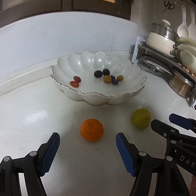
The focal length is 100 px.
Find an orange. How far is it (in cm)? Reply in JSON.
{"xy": [91, 129], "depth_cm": 17.6}
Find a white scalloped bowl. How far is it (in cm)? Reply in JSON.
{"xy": [72, 94], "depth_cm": 21.5}
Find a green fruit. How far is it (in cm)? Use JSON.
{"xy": [141, 118], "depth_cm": 19.3}
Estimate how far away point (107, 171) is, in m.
0.153
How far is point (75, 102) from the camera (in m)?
0.267
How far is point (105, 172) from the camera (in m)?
0.152
